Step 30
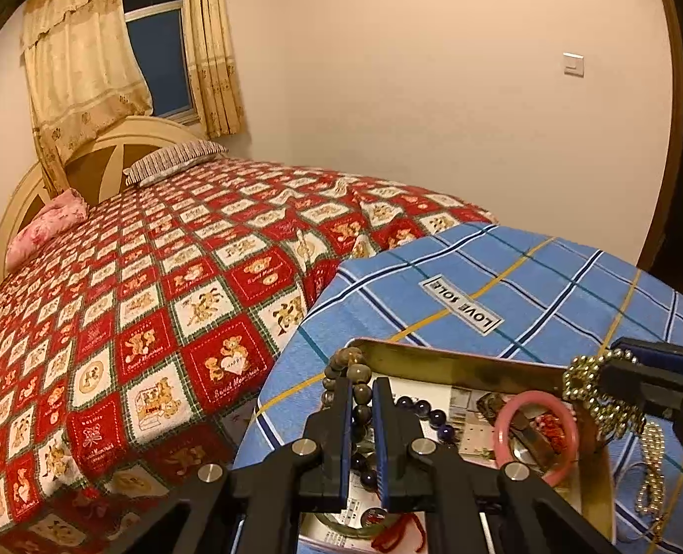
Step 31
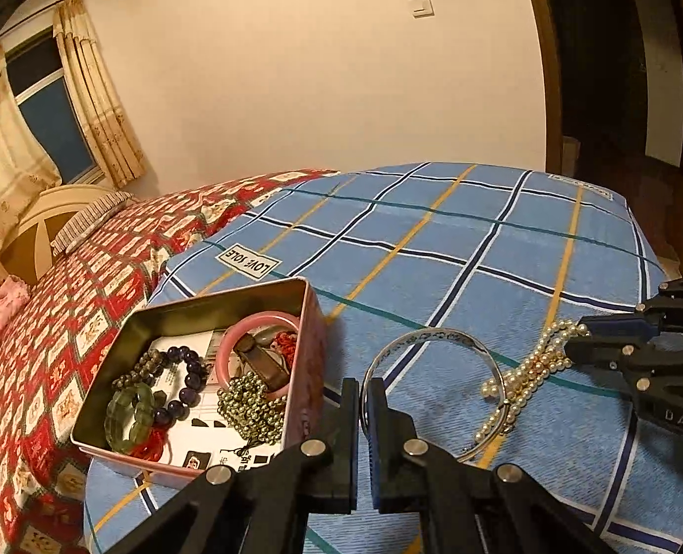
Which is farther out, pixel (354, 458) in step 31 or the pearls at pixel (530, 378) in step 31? The pearls at pixel (530, 378) in step 31
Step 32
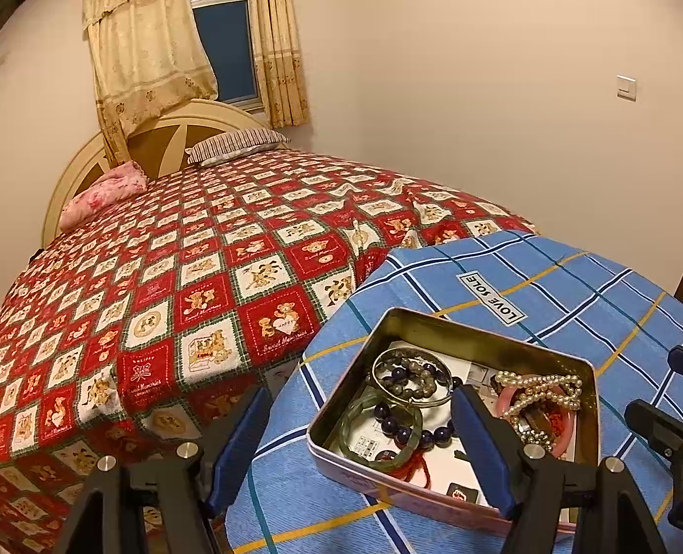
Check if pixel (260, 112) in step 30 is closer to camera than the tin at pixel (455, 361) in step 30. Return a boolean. False
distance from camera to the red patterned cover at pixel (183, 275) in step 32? Approximately 1.5 feet
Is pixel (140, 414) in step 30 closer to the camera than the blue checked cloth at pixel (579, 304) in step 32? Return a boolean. True
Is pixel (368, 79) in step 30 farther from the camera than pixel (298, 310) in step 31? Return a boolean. True
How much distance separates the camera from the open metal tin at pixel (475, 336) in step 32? Approximately 0.8 feet
